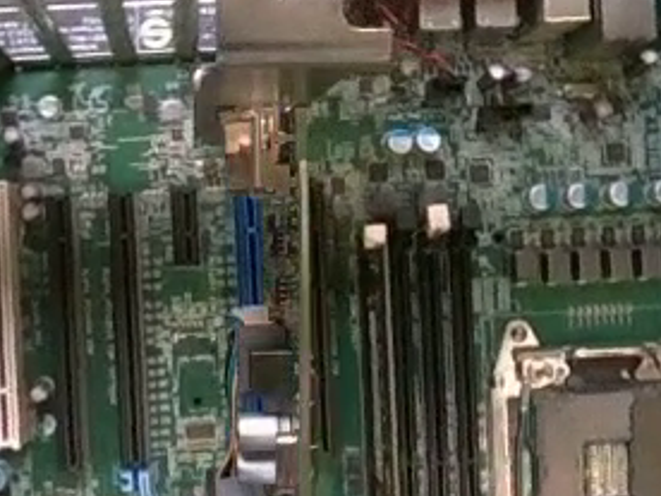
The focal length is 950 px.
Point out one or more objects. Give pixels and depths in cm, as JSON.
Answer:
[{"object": "empty processor socket", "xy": [607, 468], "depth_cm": 32.6}, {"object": "gpu", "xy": [255, 442], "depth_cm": 14.5}]

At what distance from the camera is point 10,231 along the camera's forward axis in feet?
0.953

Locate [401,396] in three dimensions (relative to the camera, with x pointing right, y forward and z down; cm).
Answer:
(2.2, 31.4, 4.9)

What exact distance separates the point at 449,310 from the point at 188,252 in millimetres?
88

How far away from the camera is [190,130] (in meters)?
0.311

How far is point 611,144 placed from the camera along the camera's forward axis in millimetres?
331

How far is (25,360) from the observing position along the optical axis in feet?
0.977

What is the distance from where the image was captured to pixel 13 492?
297 millimetres

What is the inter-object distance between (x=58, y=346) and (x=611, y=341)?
0.183 metres

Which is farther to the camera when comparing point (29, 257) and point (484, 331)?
point (484, 331)

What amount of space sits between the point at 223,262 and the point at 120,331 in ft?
0.134

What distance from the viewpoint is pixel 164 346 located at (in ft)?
1.005

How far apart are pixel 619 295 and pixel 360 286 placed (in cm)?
8.6

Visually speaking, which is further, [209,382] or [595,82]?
[595,82]

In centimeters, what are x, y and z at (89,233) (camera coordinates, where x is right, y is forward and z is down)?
(-7.9, 30.4, -0.5)

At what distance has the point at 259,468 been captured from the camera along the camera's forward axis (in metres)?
0.146

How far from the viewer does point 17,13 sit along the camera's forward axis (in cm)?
24.5
